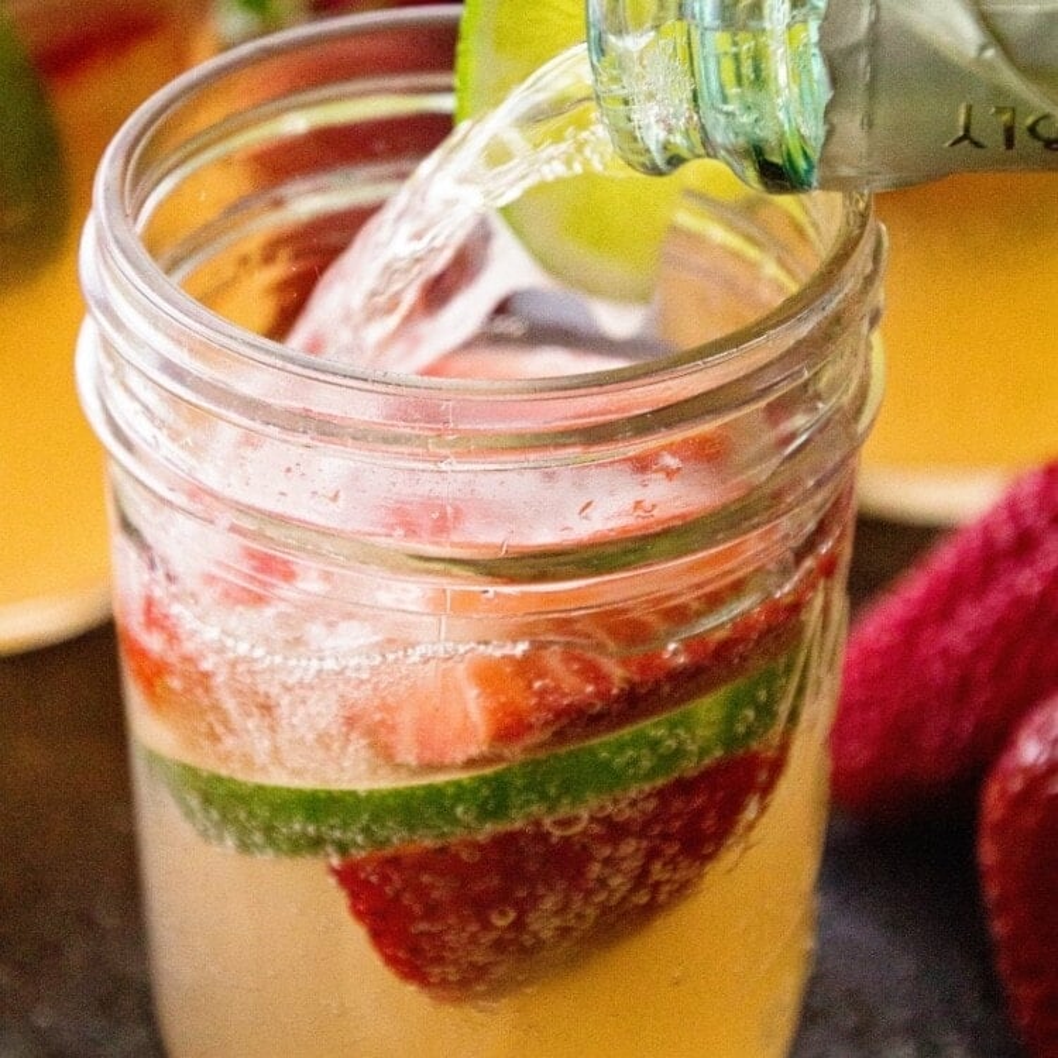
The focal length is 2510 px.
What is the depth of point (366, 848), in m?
0.22
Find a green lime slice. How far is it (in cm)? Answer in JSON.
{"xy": [487, 787], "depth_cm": 21.3}
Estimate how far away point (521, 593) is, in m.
0.21
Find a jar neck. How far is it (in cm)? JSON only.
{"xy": [445, 430], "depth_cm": 20.0}
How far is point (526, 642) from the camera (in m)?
0.21
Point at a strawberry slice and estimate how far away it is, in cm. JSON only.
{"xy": [548, 879], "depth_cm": 21.8}
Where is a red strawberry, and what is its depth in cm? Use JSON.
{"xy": [564, 682], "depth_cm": 21.2}
